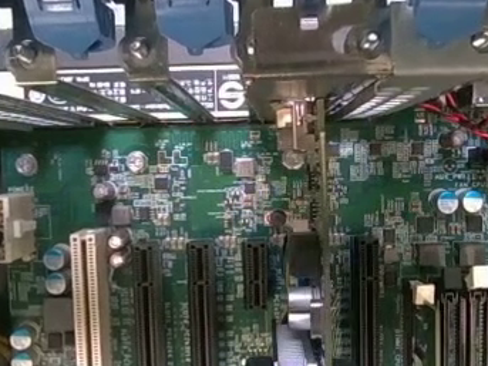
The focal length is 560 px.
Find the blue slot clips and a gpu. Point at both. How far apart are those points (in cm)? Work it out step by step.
Blue slot clips: at (187, 4), depth ≈ 8.7 cm
Gpu: at (298, 325), depth ≈ 14.8 cm
Offset across the image ≈ 6.7 cm
Depth offset = 14.8 - 8.7 = 6.1 cm
Total distance = √(offset across the image² + depth offset²) = √(6.7² + 6.1²) = 9.1 cm
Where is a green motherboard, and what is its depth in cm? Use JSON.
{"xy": [216, 183], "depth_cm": 21.1}
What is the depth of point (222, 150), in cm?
20.9
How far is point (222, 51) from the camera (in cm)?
10.1
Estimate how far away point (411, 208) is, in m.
0.211
